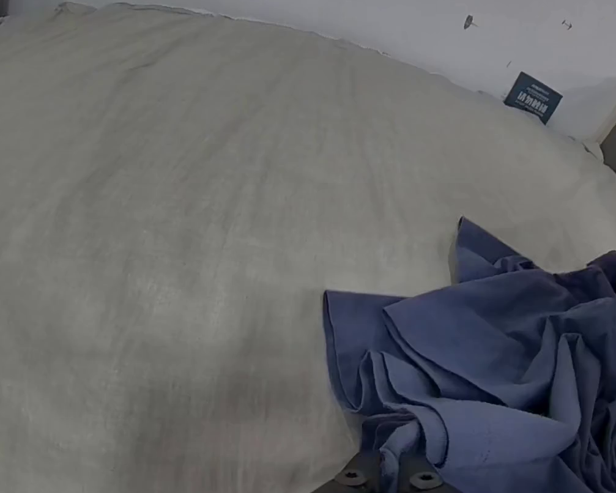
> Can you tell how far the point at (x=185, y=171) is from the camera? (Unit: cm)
27.4 cm
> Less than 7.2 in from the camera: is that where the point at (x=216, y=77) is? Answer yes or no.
No
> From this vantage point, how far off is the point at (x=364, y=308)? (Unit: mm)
209 mm
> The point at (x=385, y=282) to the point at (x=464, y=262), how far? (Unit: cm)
7.5 cm
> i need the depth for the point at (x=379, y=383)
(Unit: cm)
16.9 cm
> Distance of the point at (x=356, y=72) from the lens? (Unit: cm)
59.2 cm
